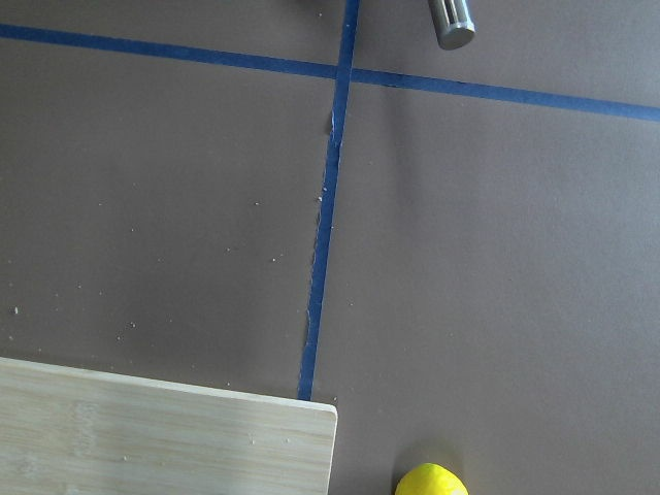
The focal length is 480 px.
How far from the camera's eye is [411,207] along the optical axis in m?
0.352

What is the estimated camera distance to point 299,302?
1.143 ft

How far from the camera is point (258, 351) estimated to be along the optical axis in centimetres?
34.6

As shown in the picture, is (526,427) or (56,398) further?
(526,427)

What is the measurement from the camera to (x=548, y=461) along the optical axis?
0.349m

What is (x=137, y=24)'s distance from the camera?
0.352 m

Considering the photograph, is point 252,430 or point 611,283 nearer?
point 252,430

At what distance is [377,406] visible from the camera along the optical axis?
34.7cm

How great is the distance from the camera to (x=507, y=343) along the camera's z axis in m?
0.351

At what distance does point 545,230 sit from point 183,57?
0.975 feet

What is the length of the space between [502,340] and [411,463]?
0.111 meters

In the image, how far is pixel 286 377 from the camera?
346 millimetres

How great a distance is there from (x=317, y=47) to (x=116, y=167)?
6.78 inches

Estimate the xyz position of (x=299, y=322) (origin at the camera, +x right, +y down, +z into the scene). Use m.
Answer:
(-0.023, 0.056, 0.348)

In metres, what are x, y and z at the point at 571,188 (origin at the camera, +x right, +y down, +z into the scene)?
(0.180, -0.043, 0.356)

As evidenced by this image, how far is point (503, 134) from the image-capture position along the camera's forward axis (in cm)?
35.6

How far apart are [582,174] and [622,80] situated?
0.079m

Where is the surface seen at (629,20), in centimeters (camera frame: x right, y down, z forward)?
(22.7, -17.2, 36.1)

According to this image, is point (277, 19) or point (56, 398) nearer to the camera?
point (56, 398)

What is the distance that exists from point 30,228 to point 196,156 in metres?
0.131

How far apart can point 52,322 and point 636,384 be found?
1.414ft
